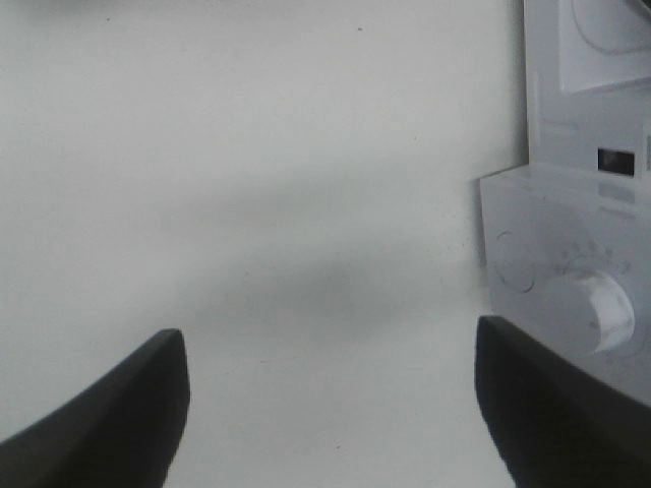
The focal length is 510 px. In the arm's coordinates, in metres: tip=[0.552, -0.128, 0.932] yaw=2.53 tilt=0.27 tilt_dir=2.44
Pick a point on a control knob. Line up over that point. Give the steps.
Control knob: pixel (600, 306)
Spot straight below the gripper: (230, 160)
Offset right in the image ~ 0.137 m
Offset up in the image ~ -0.038 m
Image right, in the arm's axes = (cos(yaw), sin(yaw)) = (cos(2.53), sin(2.53)) = (-0.819, 0.574)
Image up, in the arm's axes = (-sin(yaw), cos(yaw)) = (-0.574, -0.819)
Move = offset right * image right + offset up * image up = 0.137 * (-0.819, 0.574) + (-0.038) * (-0.574, -0.819) = (-0.090, 0.110) m
Goal = tip + move = (0.552, -0.128) + (-0.090, 0.110) = (0.462, -0.018) m
Length of the move = sqrt((-0.090)**2 + 0.110**2) = 0.142 m
Lined up already (within 0.02 m)? 0.142 >= 0.02, so no
